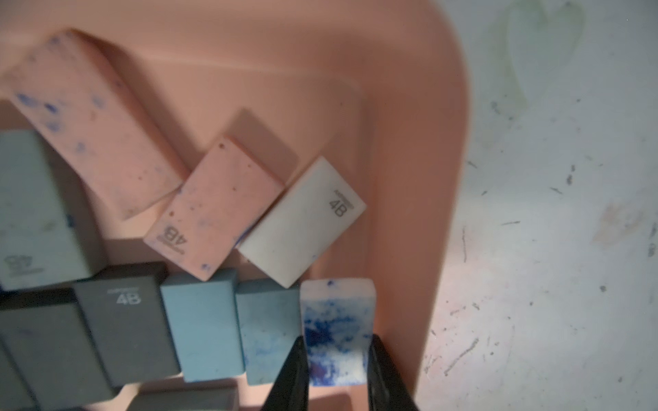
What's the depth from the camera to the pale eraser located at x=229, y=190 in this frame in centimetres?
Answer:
approximately 8.0 centimeters
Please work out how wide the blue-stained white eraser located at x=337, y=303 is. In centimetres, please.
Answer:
approximately 2.5 centimeters
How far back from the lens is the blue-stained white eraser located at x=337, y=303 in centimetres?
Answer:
approximately 8.2 centimeters
